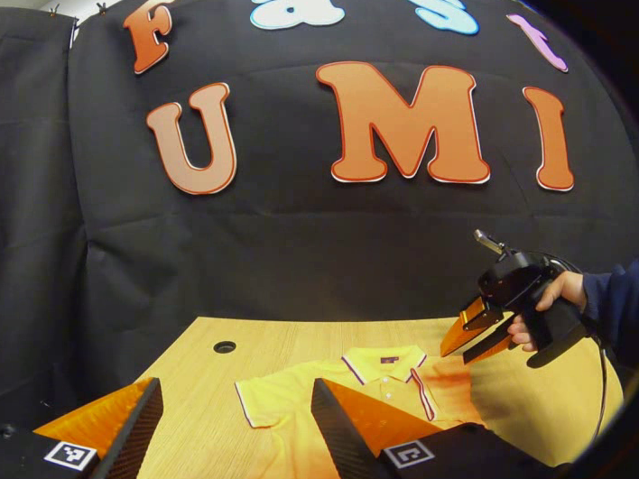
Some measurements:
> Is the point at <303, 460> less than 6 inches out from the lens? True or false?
false
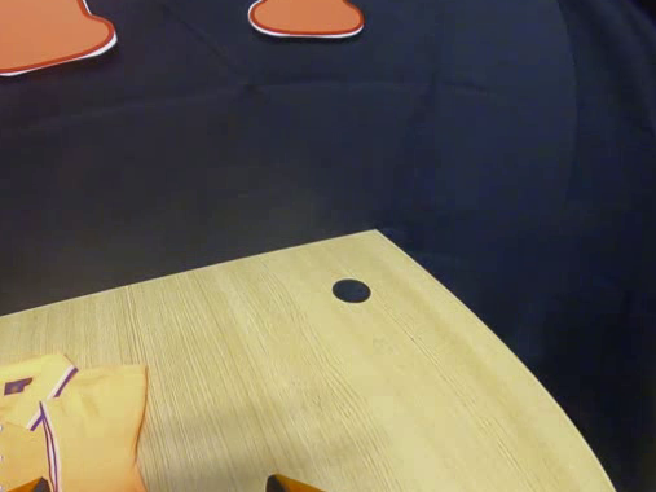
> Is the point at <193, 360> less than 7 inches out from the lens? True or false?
false
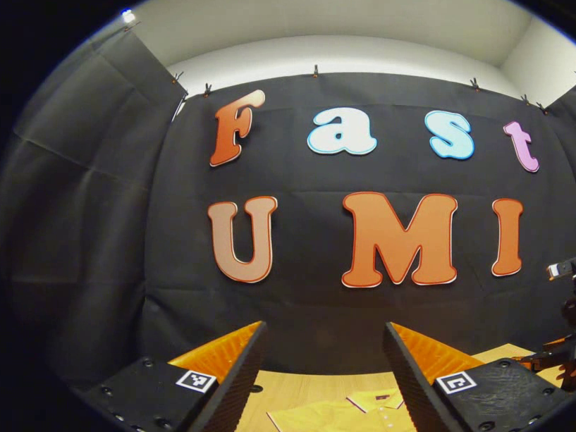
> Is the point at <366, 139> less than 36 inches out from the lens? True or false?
true
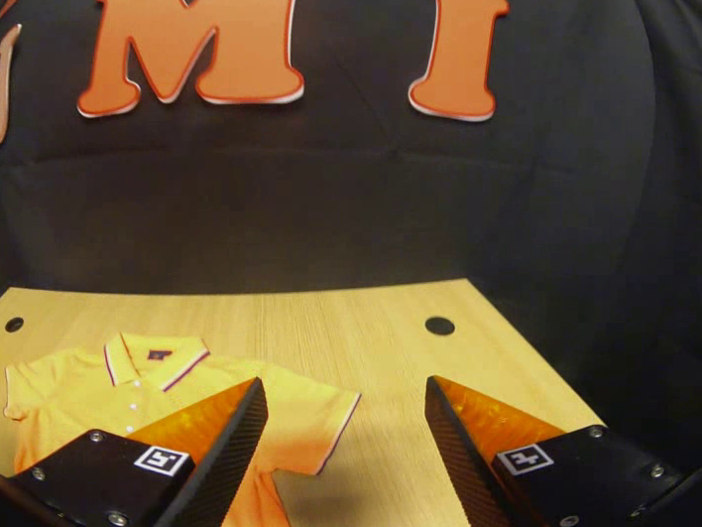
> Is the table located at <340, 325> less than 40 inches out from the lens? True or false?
true
